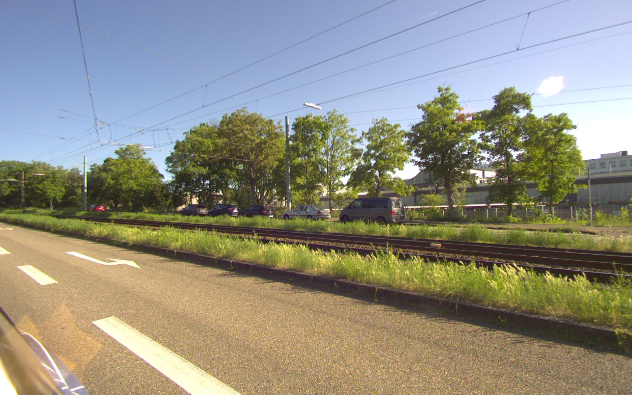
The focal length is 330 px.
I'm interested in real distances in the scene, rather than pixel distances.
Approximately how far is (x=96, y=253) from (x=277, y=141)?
35.2m

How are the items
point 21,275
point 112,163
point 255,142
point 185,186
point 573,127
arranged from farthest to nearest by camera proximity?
1. point 112,163
2. point 185,186
3. point 255,142
4. point 573,127
5. point 21,275

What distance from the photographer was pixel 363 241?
12915mm

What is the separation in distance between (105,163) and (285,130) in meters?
57.4

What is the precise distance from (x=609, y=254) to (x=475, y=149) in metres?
14.2

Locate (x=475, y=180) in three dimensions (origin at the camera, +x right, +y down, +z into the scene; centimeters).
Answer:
(1223, -114, 2449)

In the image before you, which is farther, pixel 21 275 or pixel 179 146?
pixel 179 146

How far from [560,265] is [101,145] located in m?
27.3

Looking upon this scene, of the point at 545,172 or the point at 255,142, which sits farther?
the point at 255,142

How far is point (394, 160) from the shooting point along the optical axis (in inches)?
1284

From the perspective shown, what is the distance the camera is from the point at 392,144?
34.6 metres

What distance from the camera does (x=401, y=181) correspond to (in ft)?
110

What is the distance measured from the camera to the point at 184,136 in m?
44.6

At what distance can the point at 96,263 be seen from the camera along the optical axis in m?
8.32

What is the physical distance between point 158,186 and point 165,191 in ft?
6.67

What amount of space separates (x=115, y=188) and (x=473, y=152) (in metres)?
70.7

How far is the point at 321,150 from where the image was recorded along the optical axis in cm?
3609

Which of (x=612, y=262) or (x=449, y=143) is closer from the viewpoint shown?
(x=612, y=262)

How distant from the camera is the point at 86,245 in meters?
12.2

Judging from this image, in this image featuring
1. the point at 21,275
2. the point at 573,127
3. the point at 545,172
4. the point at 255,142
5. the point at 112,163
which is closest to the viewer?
the point at 21,275

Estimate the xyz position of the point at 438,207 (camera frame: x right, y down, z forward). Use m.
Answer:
(11.60, 0.97, 29.92)

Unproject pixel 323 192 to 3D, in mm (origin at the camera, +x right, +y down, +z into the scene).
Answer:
(1636, -530, 44626)

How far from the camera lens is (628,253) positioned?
869 cm
